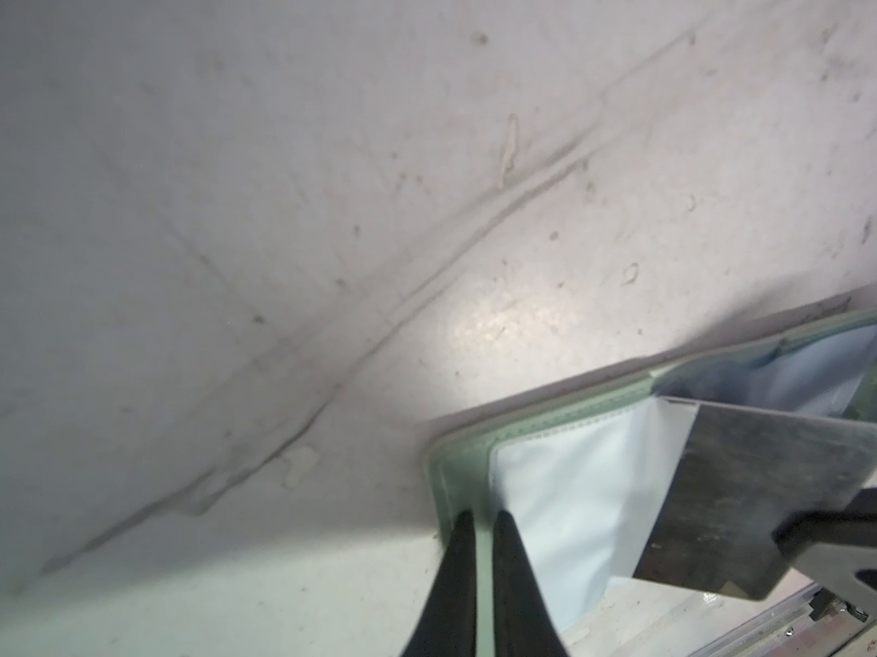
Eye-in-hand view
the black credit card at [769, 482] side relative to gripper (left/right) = right
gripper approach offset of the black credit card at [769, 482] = 1 cm
